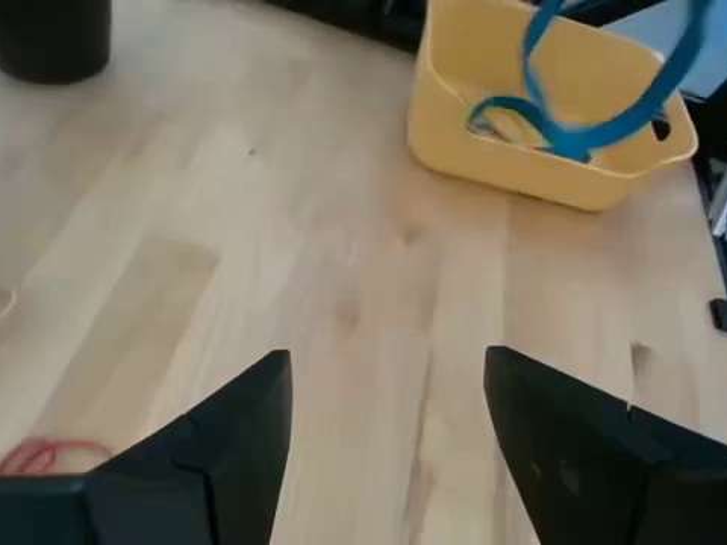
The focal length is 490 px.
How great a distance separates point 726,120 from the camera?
0.47 m

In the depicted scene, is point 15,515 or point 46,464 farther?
point 46,464

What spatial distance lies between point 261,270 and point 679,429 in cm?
26.0

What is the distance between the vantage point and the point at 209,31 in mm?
418

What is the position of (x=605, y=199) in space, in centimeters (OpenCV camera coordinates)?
(18.4, -5.6, 38.3)

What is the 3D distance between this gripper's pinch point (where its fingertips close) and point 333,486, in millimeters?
165

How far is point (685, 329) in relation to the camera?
36.8cm

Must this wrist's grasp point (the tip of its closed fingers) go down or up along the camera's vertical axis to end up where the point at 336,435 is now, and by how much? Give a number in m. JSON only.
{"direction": "down", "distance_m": 0.067}

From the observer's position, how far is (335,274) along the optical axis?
1.039ft

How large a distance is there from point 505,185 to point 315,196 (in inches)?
5.88

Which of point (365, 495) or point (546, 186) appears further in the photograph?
point (546, 186)

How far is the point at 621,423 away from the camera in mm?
70

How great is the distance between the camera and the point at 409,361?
29.7cm

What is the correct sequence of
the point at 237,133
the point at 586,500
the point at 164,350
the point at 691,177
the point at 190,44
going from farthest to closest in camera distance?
the point at 691,177
the point at 190,44
the point at 237,133
the point at 164,350
the point at 586,500

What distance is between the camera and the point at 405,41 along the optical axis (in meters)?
0.47

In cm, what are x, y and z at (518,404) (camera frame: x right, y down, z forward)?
(2.8, 2.4, 9.0)

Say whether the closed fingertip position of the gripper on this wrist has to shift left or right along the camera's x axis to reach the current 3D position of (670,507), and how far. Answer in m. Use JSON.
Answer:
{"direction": "right", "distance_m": 0.030}

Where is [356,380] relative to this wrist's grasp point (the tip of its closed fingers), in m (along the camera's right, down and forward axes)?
(-0.009, 0.042, 0.172)

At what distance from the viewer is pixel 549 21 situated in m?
0.40

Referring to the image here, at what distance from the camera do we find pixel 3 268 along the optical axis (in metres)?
0.26

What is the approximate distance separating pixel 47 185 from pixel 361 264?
0.20 meters

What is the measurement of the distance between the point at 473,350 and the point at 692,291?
8.16 inches

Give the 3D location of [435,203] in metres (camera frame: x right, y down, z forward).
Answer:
(0.054, -0.052, 0.373)

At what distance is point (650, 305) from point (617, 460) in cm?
35.7

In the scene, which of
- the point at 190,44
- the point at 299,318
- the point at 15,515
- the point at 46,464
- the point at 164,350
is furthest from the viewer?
the point at 190,44

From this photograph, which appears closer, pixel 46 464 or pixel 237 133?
pixel 46 464

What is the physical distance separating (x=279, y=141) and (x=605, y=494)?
34.2cm
